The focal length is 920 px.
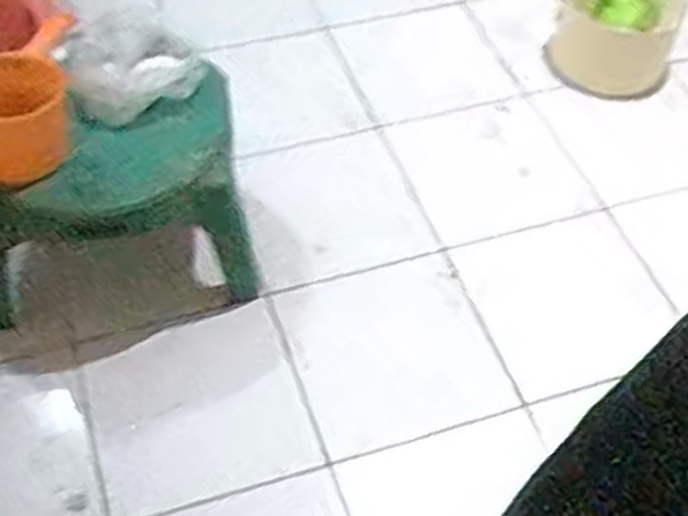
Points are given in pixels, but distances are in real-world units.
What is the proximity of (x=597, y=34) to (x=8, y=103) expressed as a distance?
1008 mm

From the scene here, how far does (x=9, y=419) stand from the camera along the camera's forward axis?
1228 millimetres

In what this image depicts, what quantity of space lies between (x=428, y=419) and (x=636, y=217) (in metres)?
0.497

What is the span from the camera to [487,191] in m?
1.663

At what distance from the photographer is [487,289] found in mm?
1445

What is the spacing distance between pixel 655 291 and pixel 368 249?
0.485 meters

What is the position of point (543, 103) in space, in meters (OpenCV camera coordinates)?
(0.361, -0.280, 1.677)

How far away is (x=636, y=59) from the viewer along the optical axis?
1.684 metres

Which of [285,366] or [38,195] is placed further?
[285,366]

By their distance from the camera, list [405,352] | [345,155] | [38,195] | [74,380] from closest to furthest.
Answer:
1. [38,195]
2. [74,380]
3. [405,352]
4. [345,155]

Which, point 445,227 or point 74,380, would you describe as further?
point 445,227

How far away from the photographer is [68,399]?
1.243 metres

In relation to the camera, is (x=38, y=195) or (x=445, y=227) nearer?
(x=38, y=195)

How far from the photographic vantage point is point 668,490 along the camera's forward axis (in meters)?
0.542

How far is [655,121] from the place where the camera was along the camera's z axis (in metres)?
1.720

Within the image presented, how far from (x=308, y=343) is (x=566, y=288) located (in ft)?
1.477

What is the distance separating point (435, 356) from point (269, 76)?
1.814 feet

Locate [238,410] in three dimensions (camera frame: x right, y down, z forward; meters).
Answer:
(-0.151, 0.218, 1.317)

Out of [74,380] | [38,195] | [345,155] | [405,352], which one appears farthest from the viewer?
[345,155]

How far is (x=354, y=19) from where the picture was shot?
2038mm

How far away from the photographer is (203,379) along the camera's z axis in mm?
1296

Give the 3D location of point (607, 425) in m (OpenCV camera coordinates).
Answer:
(0.156, 0.099, 0.551)

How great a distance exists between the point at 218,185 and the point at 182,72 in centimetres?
19.2
